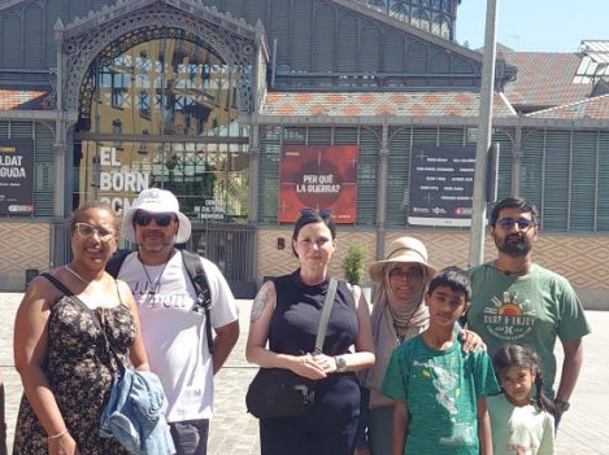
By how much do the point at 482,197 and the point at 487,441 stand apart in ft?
31.4

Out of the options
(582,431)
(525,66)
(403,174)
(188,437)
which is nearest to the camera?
(188,437)

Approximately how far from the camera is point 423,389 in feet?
13.7

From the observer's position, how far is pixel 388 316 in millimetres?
4475

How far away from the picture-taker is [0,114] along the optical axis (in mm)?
32387

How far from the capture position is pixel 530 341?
15.1 ft

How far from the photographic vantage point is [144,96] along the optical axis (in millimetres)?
33413

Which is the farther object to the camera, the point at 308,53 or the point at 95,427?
the point at 308,53

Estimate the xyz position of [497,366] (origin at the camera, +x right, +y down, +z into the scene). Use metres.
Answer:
(0.88, 0.64, 4.48)

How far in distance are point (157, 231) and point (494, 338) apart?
1.70m

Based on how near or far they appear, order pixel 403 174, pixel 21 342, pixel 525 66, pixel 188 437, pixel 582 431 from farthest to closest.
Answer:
pixel 525 66
pixel 403 174
pixel 582 431
pixel 188 437
pixel 21 342

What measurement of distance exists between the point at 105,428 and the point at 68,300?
500 millimetres

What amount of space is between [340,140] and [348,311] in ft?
94.2

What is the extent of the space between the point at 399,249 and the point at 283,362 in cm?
73

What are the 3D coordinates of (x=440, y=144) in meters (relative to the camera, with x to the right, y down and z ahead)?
(4.43, -2.70, 32.49)

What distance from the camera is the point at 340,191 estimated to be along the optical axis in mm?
32493

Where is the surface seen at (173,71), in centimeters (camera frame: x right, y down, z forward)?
(-455, -536, 3344)

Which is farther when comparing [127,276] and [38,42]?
[38,42]

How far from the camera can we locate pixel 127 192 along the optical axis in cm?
3283

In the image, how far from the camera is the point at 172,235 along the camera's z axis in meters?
4.07

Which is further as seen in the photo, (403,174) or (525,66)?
(525,66)

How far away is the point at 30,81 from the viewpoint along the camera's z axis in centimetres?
3531

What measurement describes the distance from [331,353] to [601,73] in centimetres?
3740
